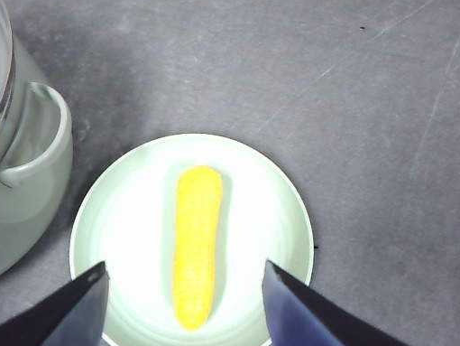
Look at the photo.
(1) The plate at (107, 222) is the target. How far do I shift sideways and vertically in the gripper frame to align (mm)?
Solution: The alignment correction needed for the plate at (107, 222) in gripper coordinates is 70 millimeters left and 83 millimeters down.
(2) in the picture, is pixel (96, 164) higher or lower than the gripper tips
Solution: Pixel (96, 164) is higher in the picture.
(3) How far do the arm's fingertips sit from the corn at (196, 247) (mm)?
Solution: The distance from the fingertips to the corn at (196, 247) is 184 millimeters.
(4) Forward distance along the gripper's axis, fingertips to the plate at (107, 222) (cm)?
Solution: In the pointing direction, the distance still to close between the jaws and the plate at (107, 222) is 21.3 centimeters.
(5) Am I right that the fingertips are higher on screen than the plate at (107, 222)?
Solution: No.
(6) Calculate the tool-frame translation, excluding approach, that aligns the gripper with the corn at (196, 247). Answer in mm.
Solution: The in-plane displacement from the gripper axis to the corn at (196, 247) amounts to 8 millimeters right and 82 millimeters down.
